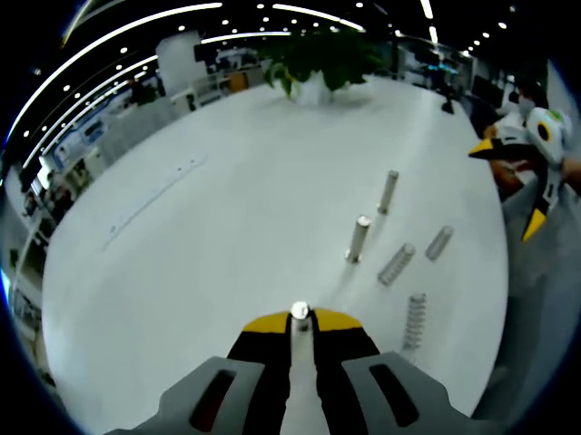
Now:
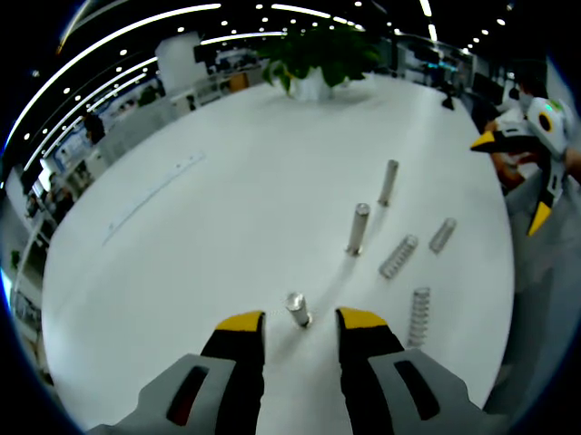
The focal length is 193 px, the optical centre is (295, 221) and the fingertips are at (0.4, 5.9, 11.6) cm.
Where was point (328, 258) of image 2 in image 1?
[327, 265]
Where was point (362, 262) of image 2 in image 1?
[362, 269]
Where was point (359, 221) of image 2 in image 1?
[360, 231]
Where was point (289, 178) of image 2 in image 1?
[290, 184]
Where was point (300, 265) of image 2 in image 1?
[302, 272]
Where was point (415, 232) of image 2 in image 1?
[412, 240]
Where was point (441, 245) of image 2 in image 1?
[438, 252]
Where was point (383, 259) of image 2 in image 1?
[381, 266]
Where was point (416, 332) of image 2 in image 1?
[412, 336]
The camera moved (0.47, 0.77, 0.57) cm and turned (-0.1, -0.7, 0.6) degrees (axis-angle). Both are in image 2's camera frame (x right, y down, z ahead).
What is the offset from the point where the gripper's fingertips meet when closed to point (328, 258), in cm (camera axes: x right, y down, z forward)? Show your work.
Match in image 1: (327, 265)
Lens distortion: small
Without the rotation = (327, 265) rotated by (0.1, 0.7, -0.6) degrees = (330, 264)
Parallax in y = 264 - 258 = 6 px, too small to triangulate
Estimated depth ≈ 17.9 cm
Right of the camera = (x - centre x) * depth / focal length = (328 - 295) * 17.9 / 193 = 3.1 cm
Down from the camera = (y - centre y) * depth / focal length = (258 - 221) * 17.9 / 193 = 3.4 cm
Offset = (right, down, depth) - fingertips = (3.1, 3.4, 17.9) - (0.4, 5.9, 11.6) = (2.7, -2.5, 6.3) cm
Is that point where the fingertips would close? no
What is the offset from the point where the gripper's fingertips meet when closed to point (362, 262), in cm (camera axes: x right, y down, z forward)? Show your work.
Match in image 1: (362, 269)
Lens distortion: small
Without the rotation = (362, 269) rotated by (0.1, 0.7, -0.6) degrees = (365, 268)
Parallax in y = 268 - 262 = 6 px, too small to triangulate
Estimated depth ≈ 17.2 cm
Right of the camera ≈ 6.3 cm
Down from the camera ≈ 3.8 cm
Offset = (right, down, depth) - fingertips = (6.3, 3.8, 17.2) - (0.4, 5.9, 11.6) = (5.9, -2.1, 5.6) cm
Is that point where the fingertips would close? no
